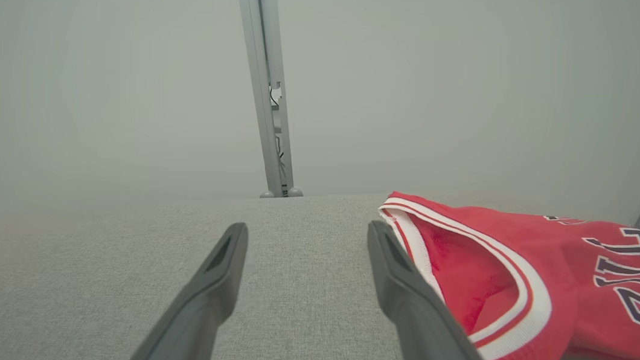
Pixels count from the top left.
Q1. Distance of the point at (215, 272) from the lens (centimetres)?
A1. 8.0cm.

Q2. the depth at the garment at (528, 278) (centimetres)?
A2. 19.4cm.

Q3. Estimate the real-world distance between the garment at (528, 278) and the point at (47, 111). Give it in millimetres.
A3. 980mm.

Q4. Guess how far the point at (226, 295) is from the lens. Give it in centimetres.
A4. 7.9cm.

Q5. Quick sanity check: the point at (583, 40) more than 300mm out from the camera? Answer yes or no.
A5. Yes.

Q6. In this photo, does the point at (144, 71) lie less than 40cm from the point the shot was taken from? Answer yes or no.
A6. No.

